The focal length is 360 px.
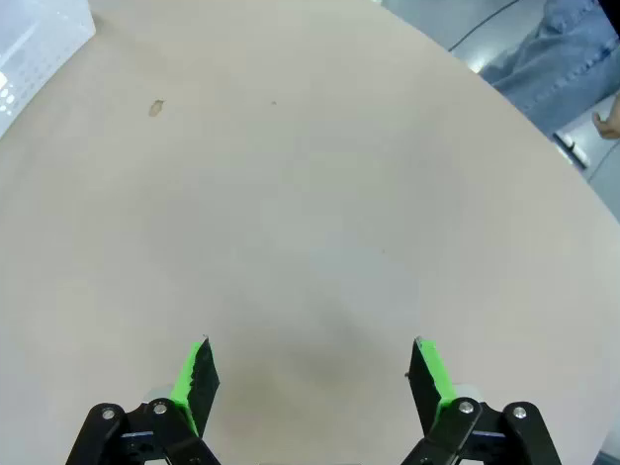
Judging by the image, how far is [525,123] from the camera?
1.039ft

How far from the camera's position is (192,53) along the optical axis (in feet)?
0.913

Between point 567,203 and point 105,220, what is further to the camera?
point 567,203

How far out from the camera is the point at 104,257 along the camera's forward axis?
236mm

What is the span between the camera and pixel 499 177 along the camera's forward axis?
0.297 metres

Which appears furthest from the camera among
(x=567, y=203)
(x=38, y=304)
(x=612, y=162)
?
(x=612, y=162)

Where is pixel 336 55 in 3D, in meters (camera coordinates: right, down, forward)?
(0.024, -0.159, 0.296)

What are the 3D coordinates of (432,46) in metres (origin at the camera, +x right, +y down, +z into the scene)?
(0.124, -0.190, 0.316)

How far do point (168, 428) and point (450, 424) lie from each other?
74 millimetres

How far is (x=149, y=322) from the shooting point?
0.765 feet

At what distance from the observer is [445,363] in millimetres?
257

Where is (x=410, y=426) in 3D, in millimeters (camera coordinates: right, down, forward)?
(79, 151, 243)

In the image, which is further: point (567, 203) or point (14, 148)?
point (567, 203)

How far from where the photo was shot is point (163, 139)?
0.260 meters

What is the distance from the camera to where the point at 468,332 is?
264 millimetres

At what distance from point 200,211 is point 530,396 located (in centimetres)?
32.8

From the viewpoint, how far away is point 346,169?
275mm

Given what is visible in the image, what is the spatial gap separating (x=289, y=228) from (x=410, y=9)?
1.628 m

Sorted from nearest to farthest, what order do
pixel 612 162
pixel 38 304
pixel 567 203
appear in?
1. pixel 38 304
2. pixel 567 203
3. pixel 612 162

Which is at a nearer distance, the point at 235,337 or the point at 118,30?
the point at 235,337

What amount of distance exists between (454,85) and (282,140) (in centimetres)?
18.0

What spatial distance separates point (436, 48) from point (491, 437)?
0.348 metres

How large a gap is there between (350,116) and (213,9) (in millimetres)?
174
